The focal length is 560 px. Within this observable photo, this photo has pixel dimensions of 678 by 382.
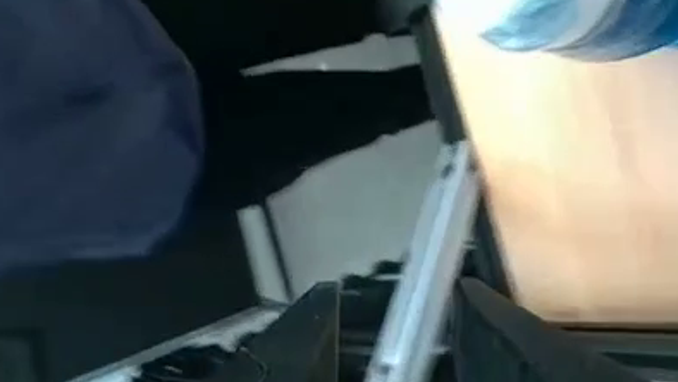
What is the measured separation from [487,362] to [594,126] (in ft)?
0.697

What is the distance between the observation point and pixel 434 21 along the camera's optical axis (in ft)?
1.051

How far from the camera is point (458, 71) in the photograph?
1.038ft

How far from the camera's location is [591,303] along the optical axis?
286 millimetres

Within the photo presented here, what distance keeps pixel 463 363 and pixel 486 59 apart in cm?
23.7

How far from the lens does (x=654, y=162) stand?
0.246 metres

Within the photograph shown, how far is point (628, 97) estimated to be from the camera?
0.248 meters

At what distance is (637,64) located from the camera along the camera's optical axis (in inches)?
9.51

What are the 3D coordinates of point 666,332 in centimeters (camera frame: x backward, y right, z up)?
(-25.8, 15.4, -6.7)

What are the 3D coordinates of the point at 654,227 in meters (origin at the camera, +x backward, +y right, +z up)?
(-0.252, 0.144, -0.017)

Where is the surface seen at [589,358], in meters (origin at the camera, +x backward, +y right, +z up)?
(-0.071, 0.032, -0.022)

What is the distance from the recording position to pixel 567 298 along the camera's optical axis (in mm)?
296

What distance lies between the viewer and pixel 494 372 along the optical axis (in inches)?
3.18

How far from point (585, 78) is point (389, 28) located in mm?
126

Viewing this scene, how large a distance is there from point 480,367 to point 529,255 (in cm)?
23.8

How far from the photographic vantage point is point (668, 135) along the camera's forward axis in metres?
0.239
